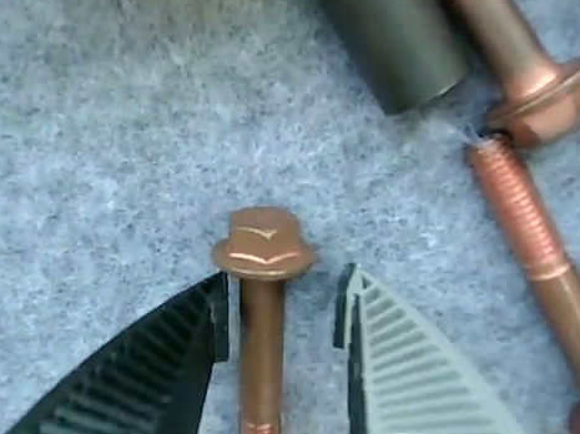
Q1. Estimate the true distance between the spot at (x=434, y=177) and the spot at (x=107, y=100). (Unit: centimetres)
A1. 6.9 cm.

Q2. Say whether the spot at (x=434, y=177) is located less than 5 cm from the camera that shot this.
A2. Nope.

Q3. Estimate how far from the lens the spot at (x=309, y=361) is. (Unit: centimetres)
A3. 12.8 cm.

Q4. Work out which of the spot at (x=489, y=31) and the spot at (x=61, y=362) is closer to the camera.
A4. The spot at (x=489, y=31).

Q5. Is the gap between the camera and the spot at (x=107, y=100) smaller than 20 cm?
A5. Yep.

